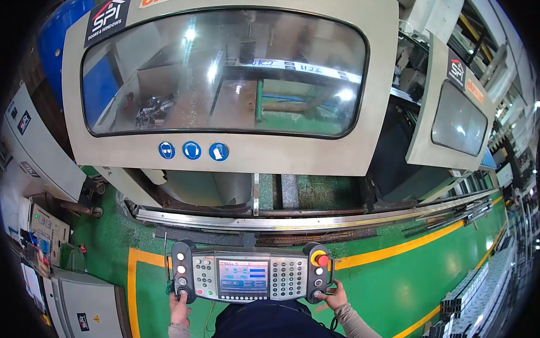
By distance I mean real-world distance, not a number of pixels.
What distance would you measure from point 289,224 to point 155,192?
2.858ft

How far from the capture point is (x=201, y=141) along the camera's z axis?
14.68 inches

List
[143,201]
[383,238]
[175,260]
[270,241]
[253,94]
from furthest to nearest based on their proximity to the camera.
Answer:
[383,238], [270,241], [143,201], [253,94], [175,260]

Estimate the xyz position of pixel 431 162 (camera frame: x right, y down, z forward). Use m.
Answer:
(0.669, -0.029, 0.524)

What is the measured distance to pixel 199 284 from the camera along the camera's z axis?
0.484m

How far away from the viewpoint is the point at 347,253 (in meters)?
1.451

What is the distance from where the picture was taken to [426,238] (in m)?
1.498

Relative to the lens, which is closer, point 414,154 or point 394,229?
point 414,154

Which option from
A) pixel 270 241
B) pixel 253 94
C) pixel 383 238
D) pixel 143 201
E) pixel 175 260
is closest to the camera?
pixel 175 260

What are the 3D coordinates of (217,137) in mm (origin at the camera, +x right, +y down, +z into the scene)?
(-113, -67, 372)

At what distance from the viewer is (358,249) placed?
4.855ft

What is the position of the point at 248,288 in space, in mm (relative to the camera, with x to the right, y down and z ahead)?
(-74, 398, 503)

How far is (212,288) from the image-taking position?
1.607 ft

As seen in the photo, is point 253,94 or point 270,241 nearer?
point 253,94

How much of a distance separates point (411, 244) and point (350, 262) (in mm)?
795

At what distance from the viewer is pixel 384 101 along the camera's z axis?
348 millimetres

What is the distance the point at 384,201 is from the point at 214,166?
1242mm

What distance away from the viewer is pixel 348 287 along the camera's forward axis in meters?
1.282

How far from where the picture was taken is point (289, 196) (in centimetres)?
154.3

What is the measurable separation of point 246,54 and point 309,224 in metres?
0.991

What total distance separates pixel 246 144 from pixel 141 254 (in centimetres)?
172.5

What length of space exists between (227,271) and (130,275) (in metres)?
1.567
